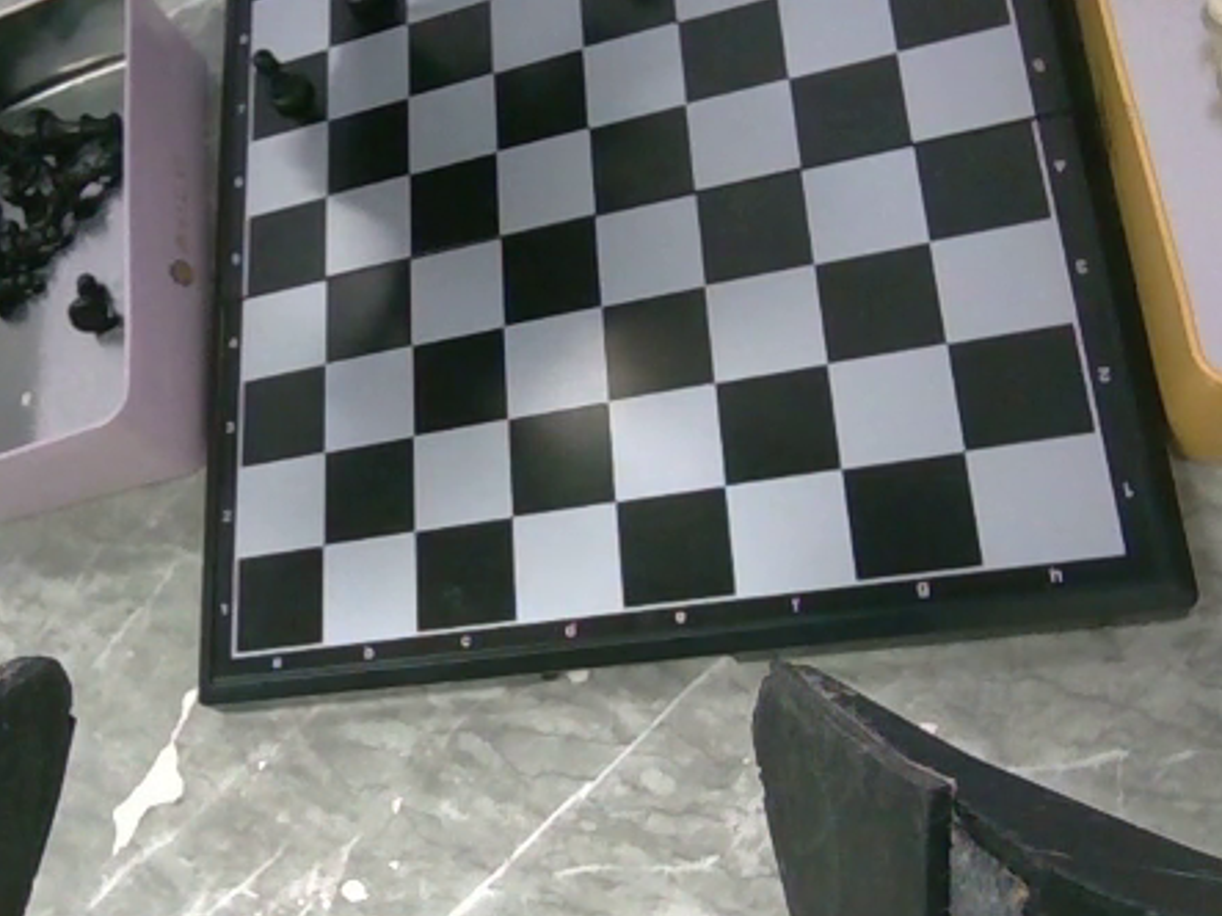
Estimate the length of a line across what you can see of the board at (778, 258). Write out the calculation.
Physical size ≈ 27.6 cm
Endpoints: (220, 309), (1099, 229)
Size in the image = √((1099 − 220)² + (309 − 229)²) = 883 px
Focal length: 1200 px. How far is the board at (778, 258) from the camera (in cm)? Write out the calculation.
Depth = focal length × physical size ÷ size in the image = 1200 × 27.6 ÷ 883 = 37.5 cm
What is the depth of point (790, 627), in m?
0.321
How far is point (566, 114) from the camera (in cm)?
39.1
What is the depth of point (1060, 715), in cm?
30.5
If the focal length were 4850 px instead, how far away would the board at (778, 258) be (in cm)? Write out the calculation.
Depth = focal length × physical size ÷ size in the image = 4850 × 27.6 ÷ 883 = 151.6 cm
